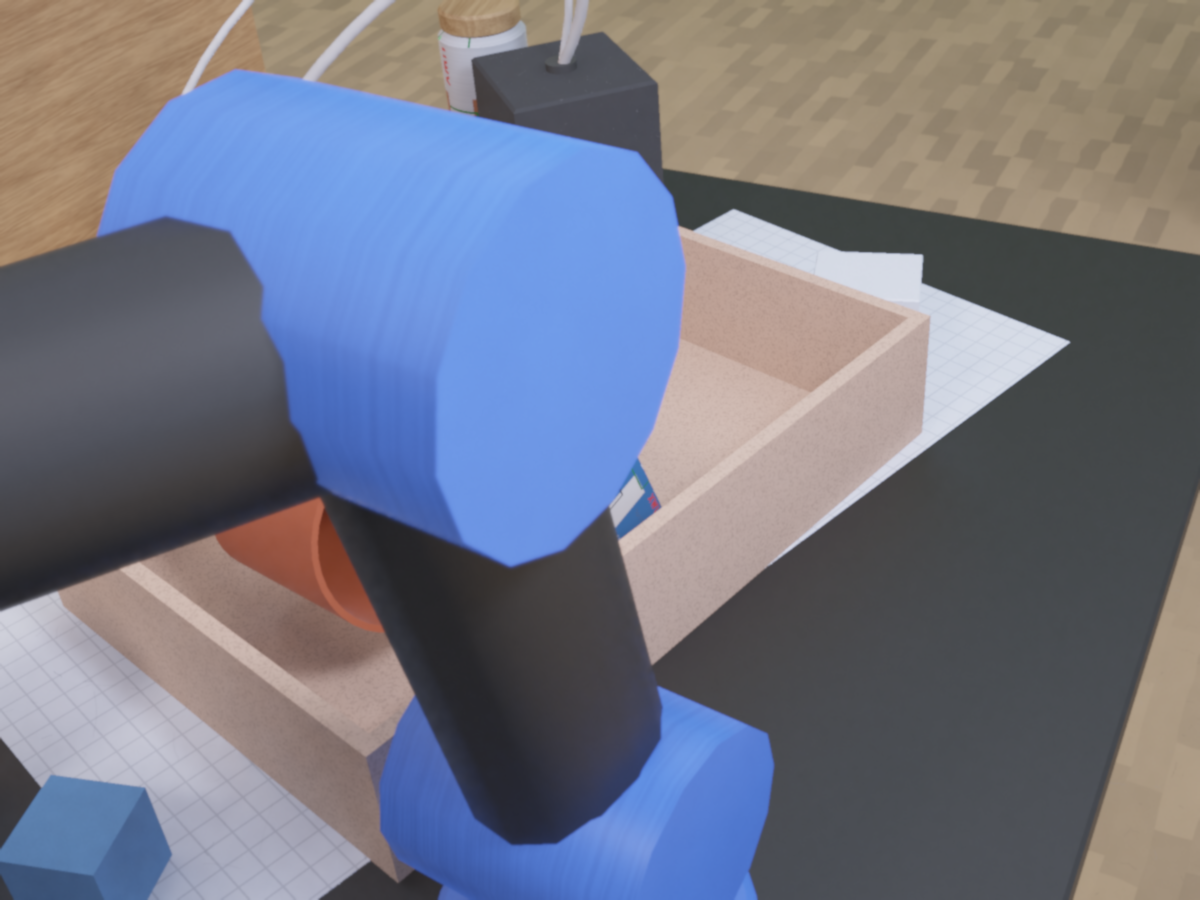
The spot at column 795, row 326 is at a depth of 79.7 centimeters.
The spot at column 896, row 437 is at a depth of 75.9 centimeters.
The spot at column 272, row 597 is at a depth of 70.8 centimeters.
